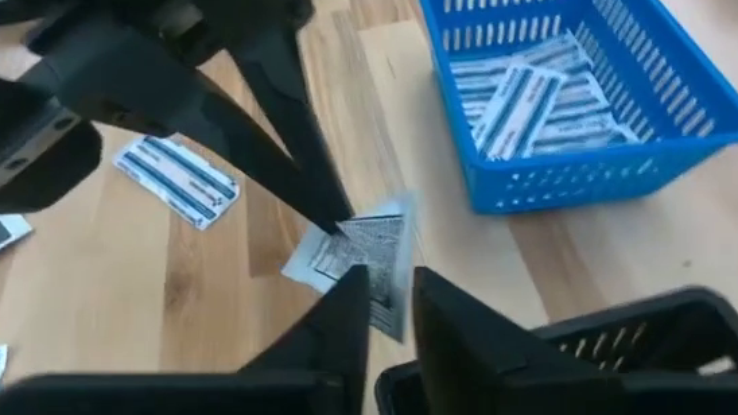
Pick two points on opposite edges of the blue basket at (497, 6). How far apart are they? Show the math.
True span: about 11.7 cm
Edge pixels: (445, 101), (696, 44)
Apparent span = sqrt((696 - 445)^2 + (101 - 44)^2) = 257 px
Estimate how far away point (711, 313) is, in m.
0.130
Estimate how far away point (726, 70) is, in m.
0.262
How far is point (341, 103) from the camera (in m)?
0.280
